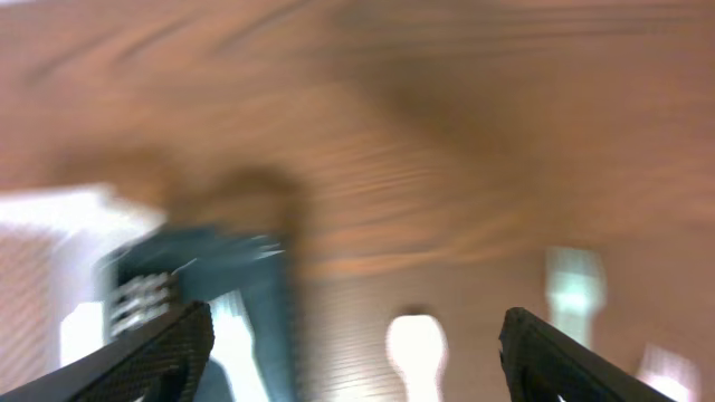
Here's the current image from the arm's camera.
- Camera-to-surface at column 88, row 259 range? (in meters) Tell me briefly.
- Somewhere near 0.334 m.
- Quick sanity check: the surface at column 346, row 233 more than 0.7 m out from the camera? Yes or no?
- no
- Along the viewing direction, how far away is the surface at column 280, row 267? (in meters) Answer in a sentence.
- It's roughly 0.324 m from the lens.
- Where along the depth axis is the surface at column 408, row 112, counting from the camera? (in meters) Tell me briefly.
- Maybe 0.344 m.
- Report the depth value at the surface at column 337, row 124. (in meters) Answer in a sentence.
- Its depth is about 0.344 m.
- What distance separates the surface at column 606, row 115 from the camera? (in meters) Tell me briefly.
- Depth: 0.338 m.
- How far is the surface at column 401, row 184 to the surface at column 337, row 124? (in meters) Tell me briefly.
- 0.083 m
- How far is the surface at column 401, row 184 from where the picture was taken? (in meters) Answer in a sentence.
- The surface at column 401, row 184 sits about 0.336 m away.
